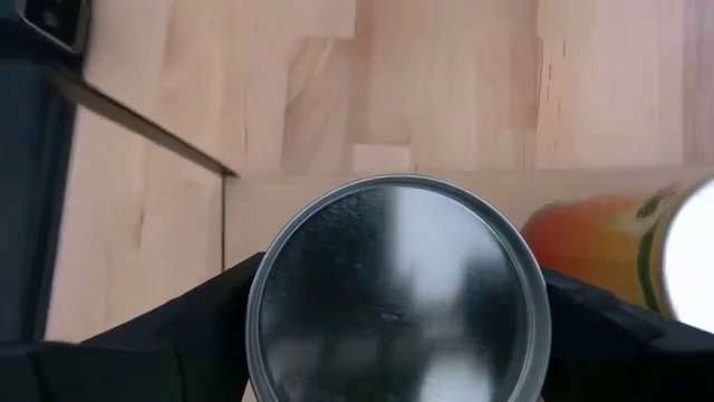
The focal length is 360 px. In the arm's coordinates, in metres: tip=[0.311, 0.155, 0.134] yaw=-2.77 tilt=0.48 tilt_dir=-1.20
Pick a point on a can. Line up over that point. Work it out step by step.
Can: at (398, 293)
Spot straight below the gripper: (389, 264)
Gap right in the picture ≈ 0.000 m
Gap up in the picture ≈ -0.005 m
Picture right, in the arm's axes = (cos(yaw), sin(yaw)) = (cos(-2.77), sin(-2.77)) = (-0.932, -0.363)
Picture up, in the arm's axes = (-sin(yaw), cos(yaw)) = (0.363, -0.932)
Move = gap right × picture right + gap up × picture up = 0.000 × (-0.932, -0.363) + (-0.005) × (0.363, -0.932) = (-0.002, 0.005) m
Goal = tip + move = (0.311, 0.155) + (-0.002, 0.005) = (0.309, 0.160) m
Distance to move = √((-0.002)² + 0.005²) = 0.005 m
Already lined up (within 0.02 m)? 0.005 < 0.02, so yes
